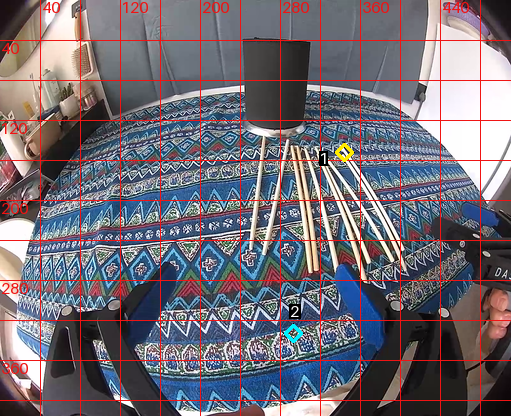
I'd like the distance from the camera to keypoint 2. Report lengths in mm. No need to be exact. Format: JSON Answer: {"result_mm": 132}
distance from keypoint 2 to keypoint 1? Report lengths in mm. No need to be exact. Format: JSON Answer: {"result_mm": 262}
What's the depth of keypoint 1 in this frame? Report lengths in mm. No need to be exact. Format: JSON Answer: {"result_mm": 278}
